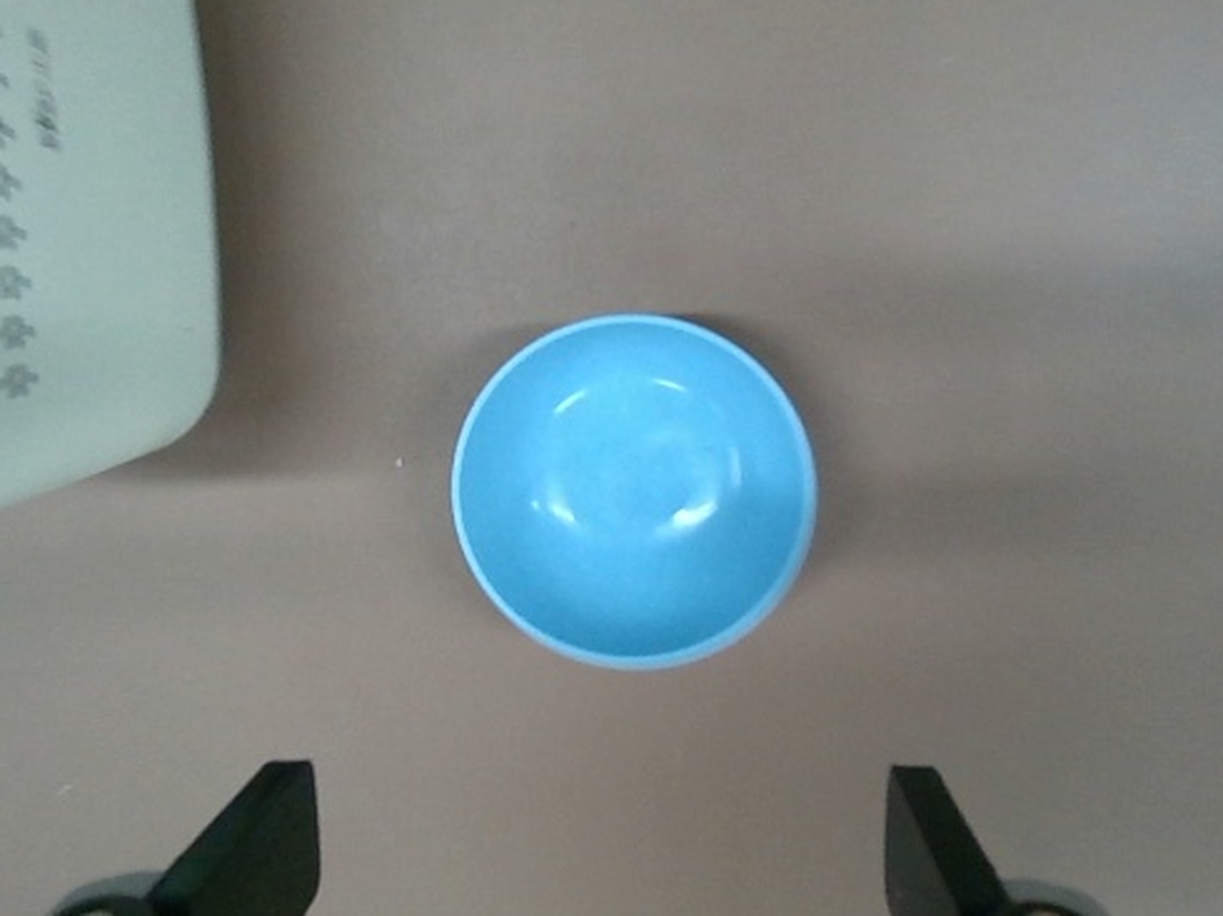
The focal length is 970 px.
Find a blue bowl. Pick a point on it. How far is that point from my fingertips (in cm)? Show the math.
Where the fingertips would meet: at (601, 823), depth: about 16.4 cm
Blue bowl: at (635, 465), depth: about 38.6 cm
Forward = object depth - fingertip depth = 38.6 - 16.4 = 22.2 cm
Right of the fingertips: about 0.0 cm
Down from the fingertips: about -5.9 cm
Distance = sqrt(forward^2 + right^2 + down^2) = sqrt(22.2^2 + 0.0^2 + (-5.9)^2) = 23.0 cm
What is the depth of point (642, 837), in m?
0.440
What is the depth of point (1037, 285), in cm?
38.8
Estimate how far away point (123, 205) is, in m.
0.304
